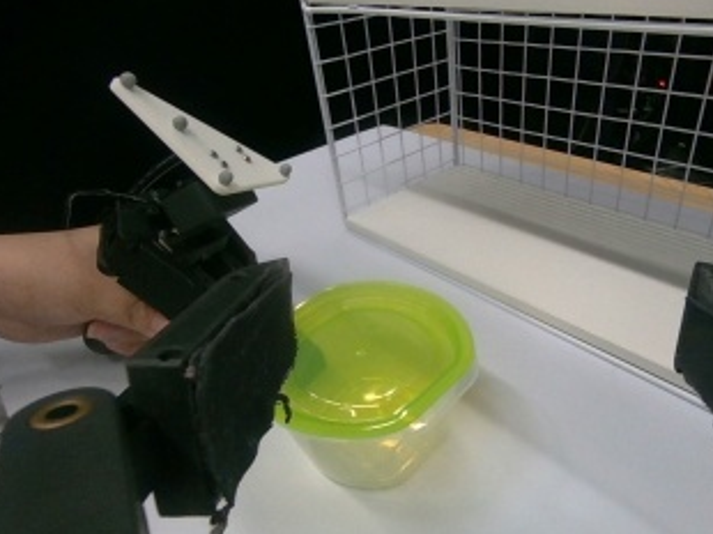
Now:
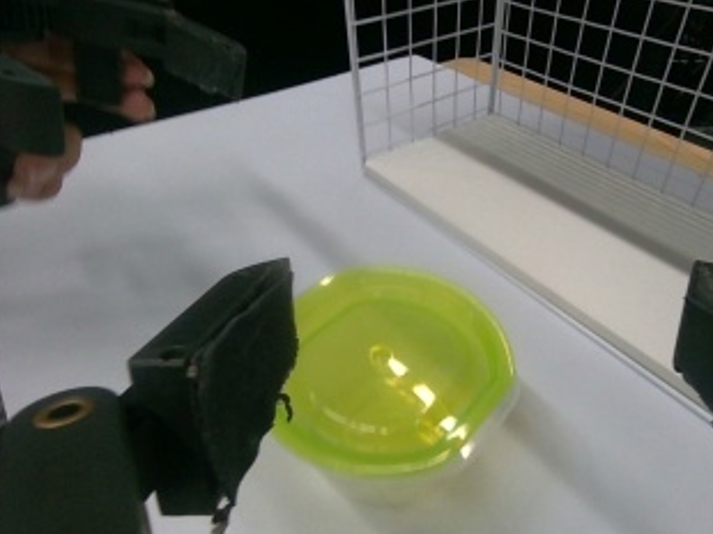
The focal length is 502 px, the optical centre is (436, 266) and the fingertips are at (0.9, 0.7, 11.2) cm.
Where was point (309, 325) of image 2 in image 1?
[303, 330]
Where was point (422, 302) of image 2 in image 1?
[398, 308]
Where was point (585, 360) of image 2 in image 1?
[559, 357]
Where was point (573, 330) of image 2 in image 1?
[547, 333]
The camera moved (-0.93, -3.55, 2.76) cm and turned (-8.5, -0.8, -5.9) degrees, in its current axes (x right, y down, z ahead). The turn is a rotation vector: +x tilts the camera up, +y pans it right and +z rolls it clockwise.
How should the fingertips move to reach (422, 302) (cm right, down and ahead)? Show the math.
Match in image 1: (398, 308)
Lens distortion: small
Without the rotation = (398, 308) rotated by (8.5, 0.8, 5.9) degrees = (405, 230)
Shift in y = 230 - 302 = -72 px
Pixels from centre = 230 - 266 = -36 px
Depth = (focal length · move down - pixels from centre · move ahead) / shift = (502 · (-3.55) - (-36) · 2.76) / (-72) = (-1782.1 - (-99.36)) / (-72) = -1682.74 / (-72) = 23.4 cm
Right of the camera = (x - centre x) · depth / focal length = (422 - 436) · 23.4 / 502 = -0.7 cm
Down from the camera = (y - centre y) · depth / focal length = (302 - 266) · 23.4 / 502 = 1.7 cm
From the fingertips = (right, down, depth) - fingertips = (-0.7, 1.7, 23.4) - (0.9, 0.7, 11.2) = (-1.6, 1.0, 12.2) cm
Between the fingers? no
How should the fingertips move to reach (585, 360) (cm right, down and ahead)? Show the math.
Match in image 1: (559, 357)
Lens distortion: small
Without the rotation = (559, 357) rotated by (8.5, 0.8, 5.9) degrees = (558, 294)
Shift in y = 294 - 360 = -66 px
Pixels from centre = 294 - 266 = 28 px
Depth = (focal length · move down - pixels from centre · move ahead) / shift = (502 · (-3.55) - 28 · 2.76) / (-66) = (-1782.1 - 77.28) / (-66) = -1859.38 / (-66) = 28.2 cm
Right of the camera = (x - centre x) · depth / focal length = (585 - 436) · 28.2 / 502 = 8.4 cm
Down from the camera = (y - centre y) · depth / focal length = (360 - 266) · 28.2 / 502 = 5.3 cm
From the fingertips = (right, down, depth) - fingertips = (8.4, 5.3, 28.2) - (0.9, 0.7, 11.2) = (7.5, 4.6, 17.0) cm
Between the fingers? no
